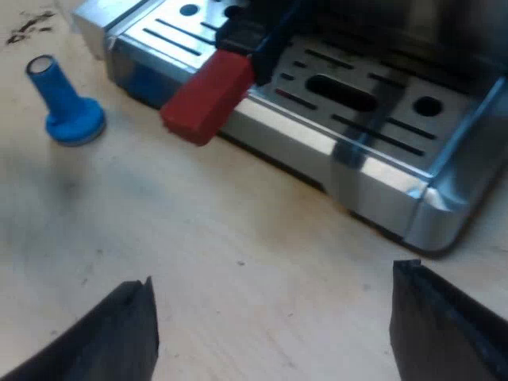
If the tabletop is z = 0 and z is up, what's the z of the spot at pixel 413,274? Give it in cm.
Its height is 19.8 cm.
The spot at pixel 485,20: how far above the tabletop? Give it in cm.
It's 8.4 cm up.
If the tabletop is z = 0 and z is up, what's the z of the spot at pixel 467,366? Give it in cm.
Its height is 21.3 cm.
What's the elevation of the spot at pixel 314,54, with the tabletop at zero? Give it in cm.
It's 5.6 cm up.
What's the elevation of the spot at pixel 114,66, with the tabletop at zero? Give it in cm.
It's 3.4 cm up.
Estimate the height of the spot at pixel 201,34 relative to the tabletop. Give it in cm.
Its height is 5.6 cm.
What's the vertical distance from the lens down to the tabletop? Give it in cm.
The camera is at 29.8 cm.
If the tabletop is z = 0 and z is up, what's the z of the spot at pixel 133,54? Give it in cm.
It's 5.3 cm up.
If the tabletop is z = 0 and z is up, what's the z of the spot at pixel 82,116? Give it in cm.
It's 1.8 cm up.
